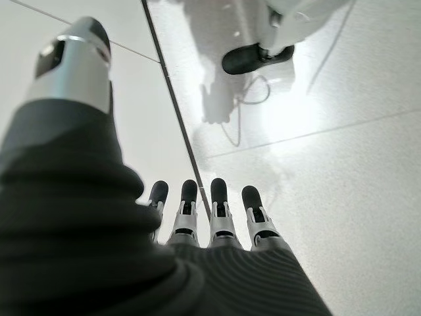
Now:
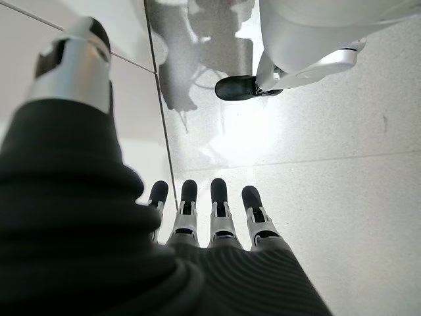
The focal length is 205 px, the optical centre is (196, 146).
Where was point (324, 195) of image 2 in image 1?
[372, 165]
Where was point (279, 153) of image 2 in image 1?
[305, 124]
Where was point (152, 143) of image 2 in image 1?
[160, 124]
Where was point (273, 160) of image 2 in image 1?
[300, 133]
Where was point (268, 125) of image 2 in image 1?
[286, 94]
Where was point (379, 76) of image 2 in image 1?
[411, 13]
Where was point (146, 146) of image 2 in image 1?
[152, 124]
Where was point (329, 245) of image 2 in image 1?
[391, 226]
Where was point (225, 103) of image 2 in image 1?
[235, 80]
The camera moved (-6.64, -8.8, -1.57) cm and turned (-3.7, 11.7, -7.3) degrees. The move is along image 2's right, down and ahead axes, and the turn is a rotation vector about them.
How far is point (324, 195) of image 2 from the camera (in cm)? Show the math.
Match in image 1: (372, 165)
Lens distortion: too large to triangulate
Depth ≈ 63.0 cm
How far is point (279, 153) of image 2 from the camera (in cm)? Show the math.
Match in image 1: (305, 124)
Lens distortion: small
Without the rotation = (305, 124) rotated by (3.7, -11.7, 7.3) degrees = (259, 123)
Parallax in y = 123 - 153 = -30 px
Pixels from centre = 123 - 146 = -23 px
Depth = (focal length · move down - pixels from centre · move ahead) / parallax = (205 · (-8.8) - (-23) · (-1.57)) / (-30) = (-1804 - 36.11) / (-30) = -1840.11 / (-30) = 61.3 cm
